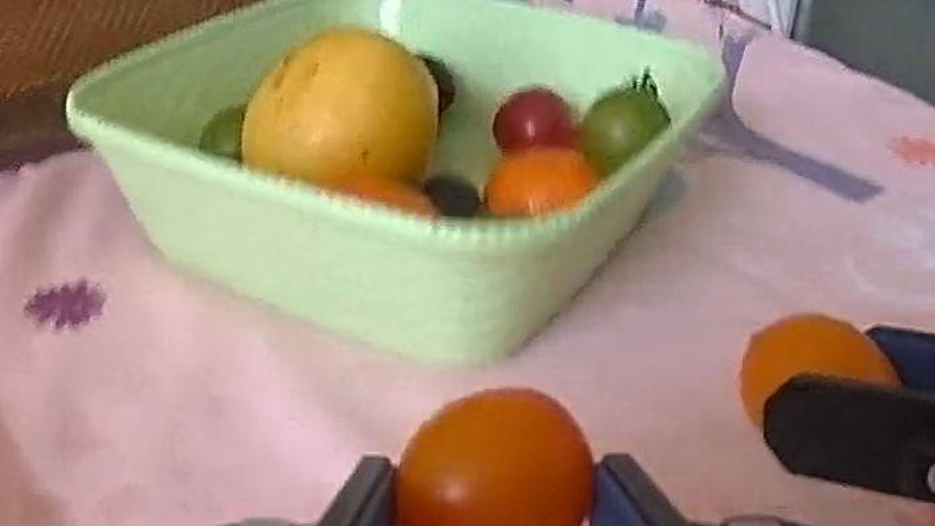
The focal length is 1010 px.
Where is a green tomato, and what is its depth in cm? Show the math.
Pixel: (630, 115)
Edges: (582, 154), (658, 96)
Size in the image = sqrt((658 - 582)^2 + (154 - 96)^2) = 96 px
Real size: about 3.0 cm
Depth = focal length * real size / size in the image = 1010 * 3.0 / 96 = 31.6 cm
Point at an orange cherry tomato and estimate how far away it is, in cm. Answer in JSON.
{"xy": [495, 478], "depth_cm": 14.2}
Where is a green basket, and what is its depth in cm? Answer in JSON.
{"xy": [405, 284], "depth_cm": 24.7}
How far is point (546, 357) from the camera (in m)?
0.28
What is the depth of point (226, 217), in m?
0.27
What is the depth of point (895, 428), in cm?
15.9
